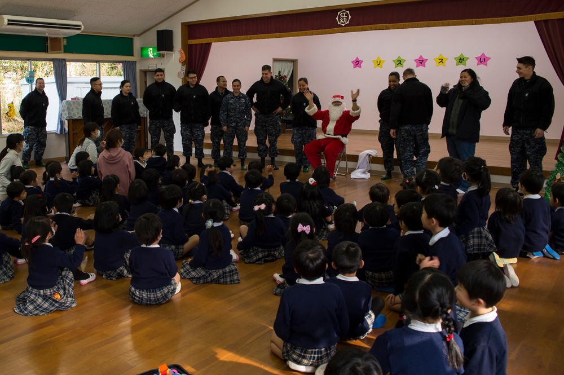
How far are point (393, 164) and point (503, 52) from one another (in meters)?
4.08

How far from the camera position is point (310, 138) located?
776 cm

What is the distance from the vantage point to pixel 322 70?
39.4 feet

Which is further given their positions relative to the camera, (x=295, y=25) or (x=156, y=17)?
(x=156, y=17)

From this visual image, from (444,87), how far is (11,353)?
18.9ft

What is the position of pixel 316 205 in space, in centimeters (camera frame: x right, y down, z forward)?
(28, 15, 413)

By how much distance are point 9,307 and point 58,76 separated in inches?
277

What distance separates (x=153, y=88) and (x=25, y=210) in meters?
4.62

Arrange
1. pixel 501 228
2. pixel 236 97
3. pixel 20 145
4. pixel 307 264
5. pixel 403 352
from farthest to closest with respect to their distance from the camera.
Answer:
pixel 236 97
pixel 20 145
pixel 501 228
pixel 307 264
pixel 403 352

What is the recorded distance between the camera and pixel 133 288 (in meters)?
3.29

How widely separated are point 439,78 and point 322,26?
380 cm

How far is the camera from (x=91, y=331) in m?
2.92

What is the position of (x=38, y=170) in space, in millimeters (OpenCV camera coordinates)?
(-3953, -274, 8070)

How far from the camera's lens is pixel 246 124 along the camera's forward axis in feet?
26.2

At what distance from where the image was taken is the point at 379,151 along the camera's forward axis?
8.52 meters

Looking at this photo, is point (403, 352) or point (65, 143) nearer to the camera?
point (403, 352)

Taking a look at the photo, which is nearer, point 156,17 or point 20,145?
point 20,145

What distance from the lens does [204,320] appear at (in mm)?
3082

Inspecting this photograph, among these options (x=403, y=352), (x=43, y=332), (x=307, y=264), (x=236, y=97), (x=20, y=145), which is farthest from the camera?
(x=236, y=97)

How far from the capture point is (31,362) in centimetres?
259

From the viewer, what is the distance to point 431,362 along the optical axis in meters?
1.81

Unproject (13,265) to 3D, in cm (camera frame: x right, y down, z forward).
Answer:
(-215, 63, 400)

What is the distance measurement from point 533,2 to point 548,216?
10.7 feet
